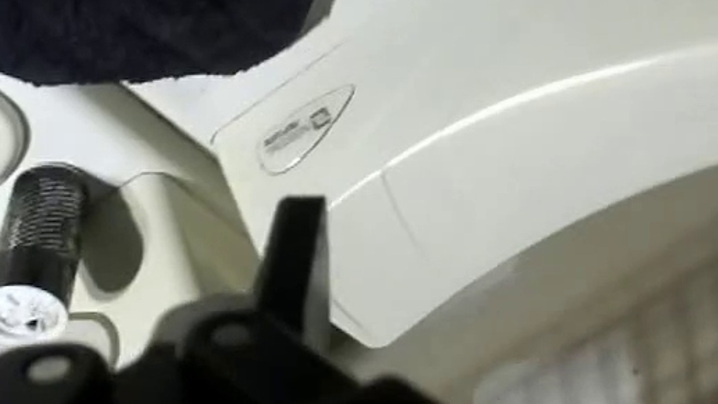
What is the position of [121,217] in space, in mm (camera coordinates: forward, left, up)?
(565, 128, -7)

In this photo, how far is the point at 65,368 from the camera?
0.11 metres

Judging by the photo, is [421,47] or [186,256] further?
[186,256]

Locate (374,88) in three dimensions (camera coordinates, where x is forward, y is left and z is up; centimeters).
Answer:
(51.9, -0.8, 5.9)

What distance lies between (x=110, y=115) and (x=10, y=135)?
5.0 cm

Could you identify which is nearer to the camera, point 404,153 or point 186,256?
point 404,153

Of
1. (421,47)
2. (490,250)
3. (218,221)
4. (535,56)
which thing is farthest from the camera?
(218,221)

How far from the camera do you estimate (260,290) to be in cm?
12.9

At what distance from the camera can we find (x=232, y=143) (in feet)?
1.86

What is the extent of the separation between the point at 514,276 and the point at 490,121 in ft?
0.73

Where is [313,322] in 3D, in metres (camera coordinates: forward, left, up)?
(0.135, 0.006, -0.015)

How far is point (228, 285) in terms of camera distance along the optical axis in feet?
1.84

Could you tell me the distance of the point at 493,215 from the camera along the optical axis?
0.52m

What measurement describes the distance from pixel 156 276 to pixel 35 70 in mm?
136

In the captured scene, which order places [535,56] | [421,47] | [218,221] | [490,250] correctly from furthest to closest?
[218,221] → [490,250] → [421,47] → [535,56]

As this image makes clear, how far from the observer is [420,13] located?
1.698 feet

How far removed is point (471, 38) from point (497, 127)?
4.9 cm

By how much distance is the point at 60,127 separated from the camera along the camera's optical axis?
21.27 inches

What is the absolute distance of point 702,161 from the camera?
0.48 meters

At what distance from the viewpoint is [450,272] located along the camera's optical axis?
0.56 meters

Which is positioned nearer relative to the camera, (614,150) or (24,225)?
(614,150)

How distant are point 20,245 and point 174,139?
10.4cm

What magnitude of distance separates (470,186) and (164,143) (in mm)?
174
